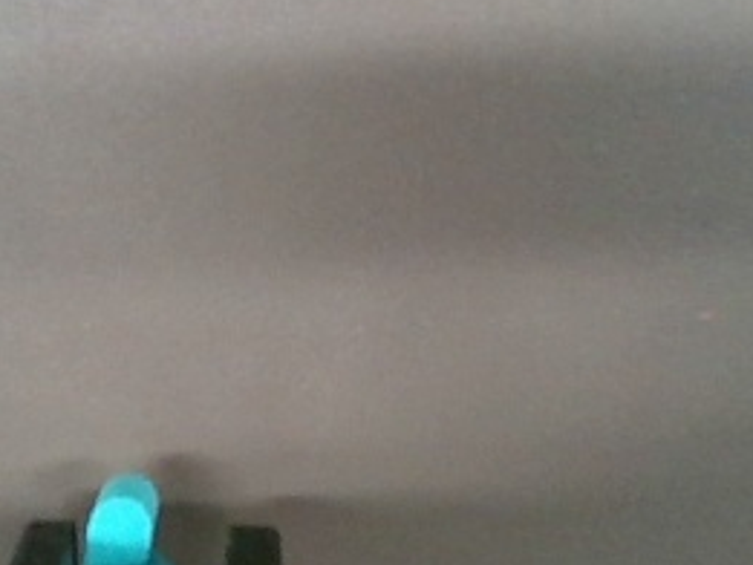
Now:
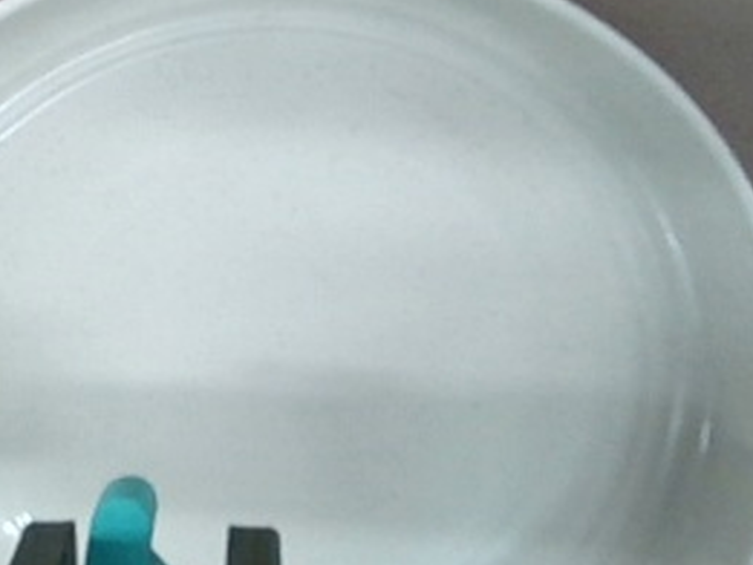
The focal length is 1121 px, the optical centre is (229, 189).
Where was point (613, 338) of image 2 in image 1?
out of view
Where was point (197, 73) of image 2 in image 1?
out of view
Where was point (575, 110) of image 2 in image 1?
out of view
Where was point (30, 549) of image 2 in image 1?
on the gripper
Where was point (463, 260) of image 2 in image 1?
out of view
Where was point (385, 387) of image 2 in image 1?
out of view
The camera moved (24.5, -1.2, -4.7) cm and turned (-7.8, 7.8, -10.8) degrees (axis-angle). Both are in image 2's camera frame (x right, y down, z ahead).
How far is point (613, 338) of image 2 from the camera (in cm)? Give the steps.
Match in image 1: out of view, so can't triangulate
Depth by eye ≈ 22.0 cm
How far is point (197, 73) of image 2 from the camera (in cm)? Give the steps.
Match in image 1: out of view, so can't triangulate
Depth by eye ≈ 20.4 cm
